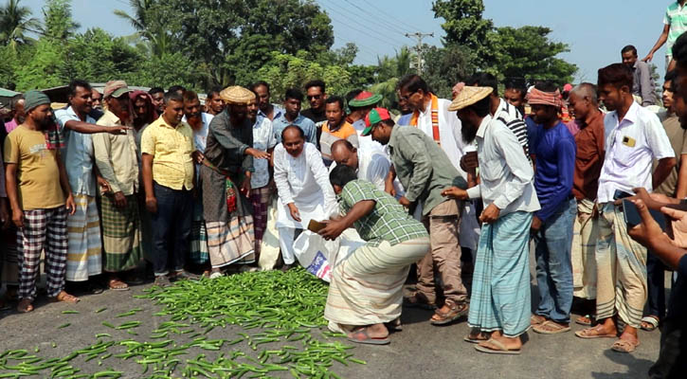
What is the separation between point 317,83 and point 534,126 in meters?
3.48

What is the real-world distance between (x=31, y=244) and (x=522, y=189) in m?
4.80

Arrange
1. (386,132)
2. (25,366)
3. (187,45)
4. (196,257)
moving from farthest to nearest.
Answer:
(187,45) > (196,257) > (386,132) > (25,366)

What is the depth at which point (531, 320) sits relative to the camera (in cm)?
534

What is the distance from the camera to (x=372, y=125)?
5.68 m

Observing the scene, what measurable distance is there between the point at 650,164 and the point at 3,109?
782cm

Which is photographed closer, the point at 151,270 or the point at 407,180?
the point at 407,180

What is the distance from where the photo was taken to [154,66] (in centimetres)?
3478

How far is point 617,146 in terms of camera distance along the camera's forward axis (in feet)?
16.1

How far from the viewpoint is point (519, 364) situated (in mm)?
4586

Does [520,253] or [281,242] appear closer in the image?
[520,253]

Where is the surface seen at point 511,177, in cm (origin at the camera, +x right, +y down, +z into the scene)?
(136, -10, 471)

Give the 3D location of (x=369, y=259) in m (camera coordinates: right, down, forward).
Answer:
(0.22, 0.60, 5.04)

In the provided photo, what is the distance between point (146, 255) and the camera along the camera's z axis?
7230 millimetres

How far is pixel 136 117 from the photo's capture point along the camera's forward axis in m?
7.04

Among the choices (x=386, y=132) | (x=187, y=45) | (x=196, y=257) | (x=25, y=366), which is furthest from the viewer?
(x=187, y=45)

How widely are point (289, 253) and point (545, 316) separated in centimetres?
318

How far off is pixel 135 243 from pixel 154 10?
4455 centimetres

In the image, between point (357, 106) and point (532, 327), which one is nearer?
point (532, 327)

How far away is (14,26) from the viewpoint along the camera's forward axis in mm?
38750

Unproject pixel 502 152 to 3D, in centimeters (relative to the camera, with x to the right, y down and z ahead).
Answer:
(126, -30, 460)

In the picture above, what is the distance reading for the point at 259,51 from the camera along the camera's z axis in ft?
145

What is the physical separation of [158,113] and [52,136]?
241 cm
